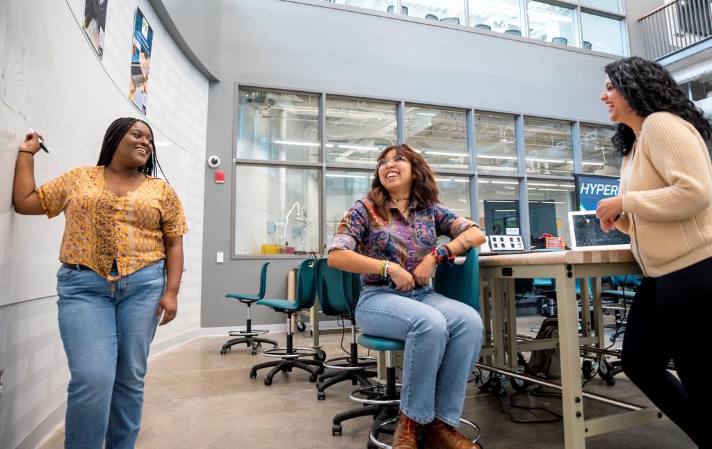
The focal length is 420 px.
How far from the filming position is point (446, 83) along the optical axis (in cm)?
574

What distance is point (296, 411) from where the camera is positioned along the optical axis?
6.72ft

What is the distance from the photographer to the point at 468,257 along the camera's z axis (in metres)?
1.57

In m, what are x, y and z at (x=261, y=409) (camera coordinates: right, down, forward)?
(-0.47, 0.93, 2.09)

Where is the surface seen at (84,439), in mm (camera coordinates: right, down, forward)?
(-749, 593, 1146)

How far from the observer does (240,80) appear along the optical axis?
4.93 metres

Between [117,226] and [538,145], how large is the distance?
243 inches

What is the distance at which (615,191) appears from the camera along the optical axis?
226 centimetres

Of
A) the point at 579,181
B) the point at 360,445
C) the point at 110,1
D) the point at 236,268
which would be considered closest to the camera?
the point at 360,445

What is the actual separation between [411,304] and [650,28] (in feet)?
26.4

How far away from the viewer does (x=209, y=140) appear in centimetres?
474

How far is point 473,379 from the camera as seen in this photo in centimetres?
253

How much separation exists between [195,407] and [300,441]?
767mm

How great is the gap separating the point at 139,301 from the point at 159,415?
3.48ft

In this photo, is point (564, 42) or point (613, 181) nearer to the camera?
point (613, 181)

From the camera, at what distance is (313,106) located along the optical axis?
5277 millimetres

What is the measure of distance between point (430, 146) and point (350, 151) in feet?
3.87

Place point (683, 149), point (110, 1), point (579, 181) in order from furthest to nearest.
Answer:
point (110, 1), point (579, 181), point (683, 149)

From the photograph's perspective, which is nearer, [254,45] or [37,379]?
[37,379]

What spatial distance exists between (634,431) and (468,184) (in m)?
4.39

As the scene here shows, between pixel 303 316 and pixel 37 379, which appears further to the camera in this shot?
pixel 303 316

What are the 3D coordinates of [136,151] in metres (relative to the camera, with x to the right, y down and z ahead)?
(-0.71, -0.24, 1.35)

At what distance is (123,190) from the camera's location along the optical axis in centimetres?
133
